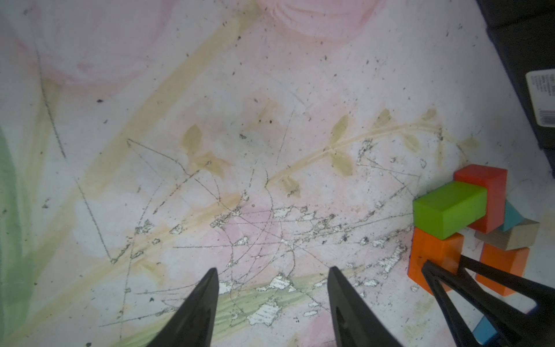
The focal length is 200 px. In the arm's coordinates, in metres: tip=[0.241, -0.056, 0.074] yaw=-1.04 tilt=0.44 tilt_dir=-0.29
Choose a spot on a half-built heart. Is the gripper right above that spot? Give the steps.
Half-built heart: at (489, 198)
Where the gripper would land: (248, 224)
Offset right in the picture ≈ 0.233 m
Offset up in the picture ≈ 0.004 m
Picture right, in the arm's axes = (cos(yaw), sin(yaw)) = (cos(-1.04), sin(-1.04)) = (0.506, -0.862)
Picture up, in the arm's axes = (-sin(yaw), cos(yaw)) = (0.862, 0.506)
Move = offset right × picture right + offset up × picture up = 0.233 × (0.506, -0.862) + 0.004 × (0.862, 0.506) = (0.121, -0.199) m
New position = tip + move = (0.241, -0.056) + (0.121, -0.199) = (0.362, -0.255) m
Distance to move = √(0.121² + (-0.199)²) = 0.233 m
Lined up (within 0.02 m)? 0.233 ≥ 0.02, so no
